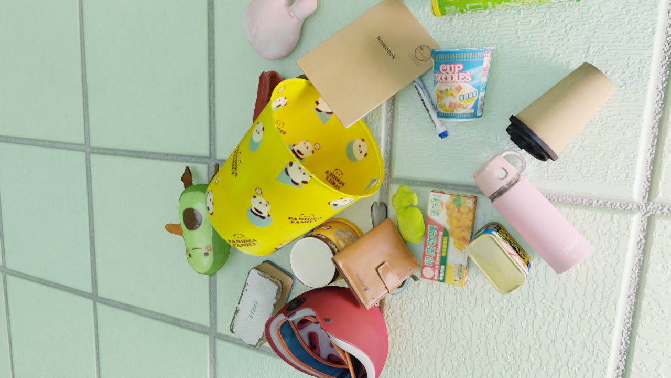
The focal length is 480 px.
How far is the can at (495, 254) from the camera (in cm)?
76.5
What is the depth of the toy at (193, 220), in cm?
102.3
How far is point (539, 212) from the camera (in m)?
0.713
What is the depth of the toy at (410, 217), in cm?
84.0
